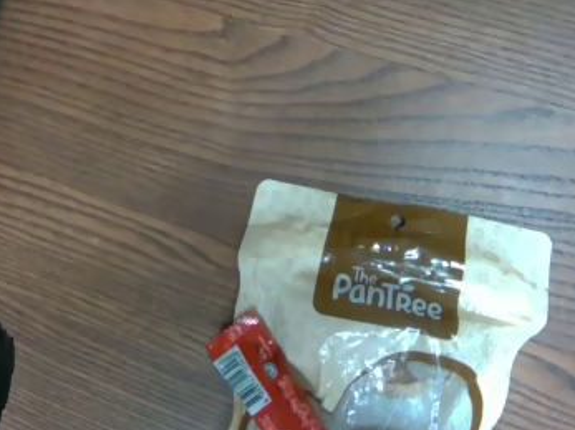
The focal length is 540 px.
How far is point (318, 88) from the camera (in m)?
0.302
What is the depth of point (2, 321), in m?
0.317
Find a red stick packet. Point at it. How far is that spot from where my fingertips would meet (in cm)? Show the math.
Where the fingertips would meet: at (281, 350), depth ≈ 9.5 cm
Red stick packet: at (246, 354), depth ≈ 27.8 cm
Forward = object depth - fingertip depth = 27.8 - 9.5 = 18.3 cm
Right of the fingertips ≈ -2.0 cm
Down from the fingertips ≈ 6.7 cm
Distance = √(forward² + right² + down²) = √(18.3² + (-2.0)² + 6.7²) = 19.6 cm
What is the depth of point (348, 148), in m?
0.297
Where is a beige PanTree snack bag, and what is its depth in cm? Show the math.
Position in the image: (393, 290)
Edge pixels: (238, 305), (515, 354)
Size in pixels = √((515 - 238)² + (354 - 305)²) = 281 px
Real size ≈ 14.5 cm
Depth = focal length · real size / size in pixels = 540 · 14.5 / 281 = 27.9 cm
